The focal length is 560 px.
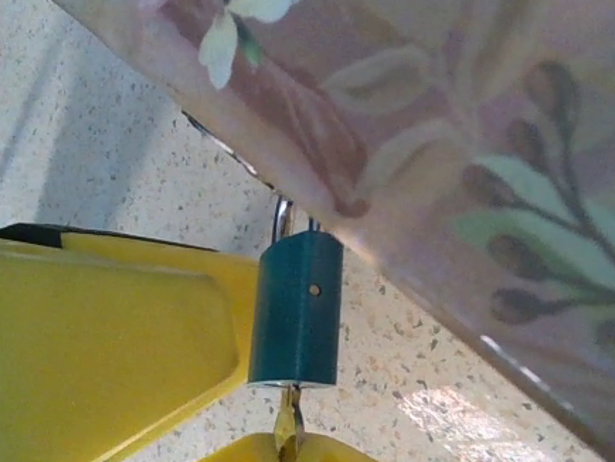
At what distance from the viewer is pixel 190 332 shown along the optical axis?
78mm

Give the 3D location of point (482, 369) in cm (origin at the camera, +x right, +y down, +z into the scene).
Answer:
(4.2, 3.4, 13.5)

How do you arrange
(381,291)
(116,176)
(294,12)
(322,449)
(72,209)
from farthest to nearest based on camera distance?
1. (72,209)
2. (116,176)
3. (381,291)
4. (322,449)
5. (294,12)

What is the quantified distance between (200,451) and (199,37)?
179 millimetres

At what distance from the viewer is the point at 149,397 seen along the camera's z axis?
0.237 ft

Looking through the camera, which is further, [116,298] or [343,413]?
[343,413]

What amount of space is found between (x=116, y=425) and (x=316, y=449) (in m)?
0.030

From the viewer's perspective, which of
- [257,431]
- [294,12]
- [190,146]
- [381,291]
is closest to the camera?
[294,12]

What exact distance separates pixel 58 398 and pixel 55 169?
0.279 m

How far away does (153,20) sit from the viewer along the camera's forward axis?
8.3 cm

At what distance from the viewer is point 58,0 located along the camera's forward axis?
0.105 meters

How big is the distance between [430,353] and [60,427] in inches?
3.98

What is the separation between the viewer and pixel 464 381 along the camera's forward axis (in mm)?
138

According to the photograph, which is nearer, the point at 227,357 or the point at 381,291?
the point at 227,357

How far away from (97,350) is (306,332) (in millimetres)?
31

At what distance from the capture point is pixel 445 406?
14.0 cm

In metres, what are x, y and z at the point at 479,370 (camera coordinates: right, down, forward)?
(0.042, 0.034, 0.135)

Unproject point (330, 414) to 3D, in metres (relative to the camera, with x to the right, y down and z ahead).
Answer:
(0.007, 0.056, 0.166)

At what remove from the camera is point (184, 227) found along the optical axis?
0.728 ft

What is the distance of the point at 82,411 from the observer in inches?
2.63

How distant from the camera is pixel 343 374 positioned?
0.164 meters

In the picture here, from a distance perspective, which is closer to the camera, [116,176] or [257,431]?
[257,431]

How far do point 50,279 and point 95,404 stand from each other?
0.017m
